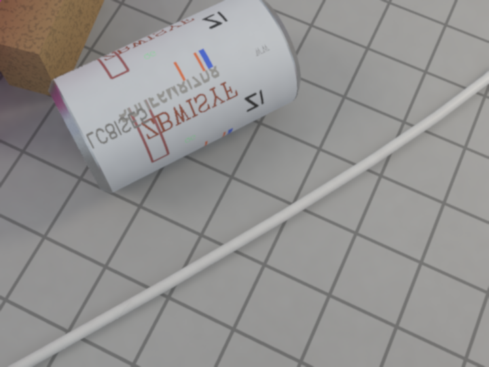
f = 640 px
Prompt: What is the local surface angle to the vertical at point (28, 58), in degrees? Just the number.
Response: 0

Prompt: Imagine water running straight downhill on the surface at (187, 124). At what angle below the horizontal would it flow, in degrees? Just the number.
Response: 58

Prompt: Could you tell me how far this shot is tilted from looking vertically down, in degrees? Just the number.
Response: 22

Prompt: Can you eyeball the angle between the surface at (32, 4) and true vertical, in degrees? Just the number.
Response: 90

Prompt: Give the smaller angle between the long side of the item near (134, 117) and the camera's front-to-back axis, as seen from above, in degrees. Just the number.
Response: 57

